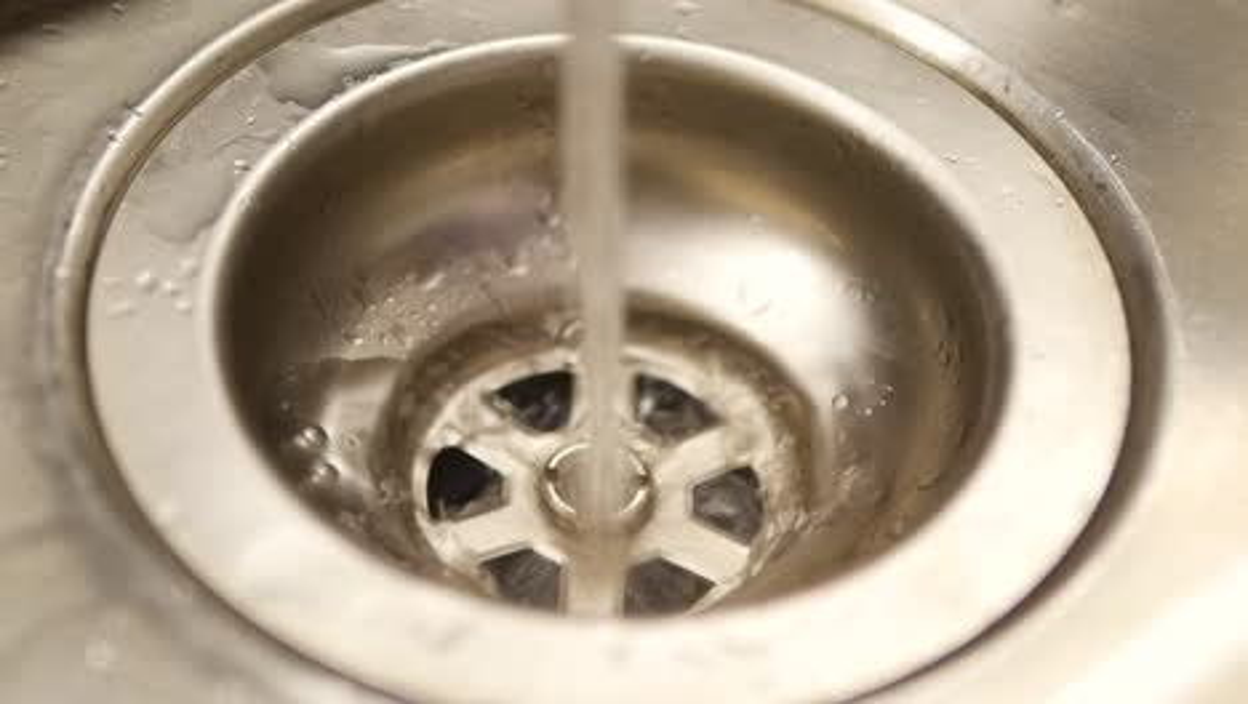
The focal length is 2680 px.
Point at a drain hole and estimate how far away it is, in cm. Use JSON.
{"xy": [662, 588], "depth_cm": 30.4}
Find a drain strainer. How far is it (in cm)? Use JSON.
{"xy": [540, 452], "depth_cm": 31.7}
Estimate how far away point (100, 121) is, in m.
0.293
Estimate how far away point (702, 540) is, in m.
0.308
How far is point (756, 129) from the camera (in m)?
0.309
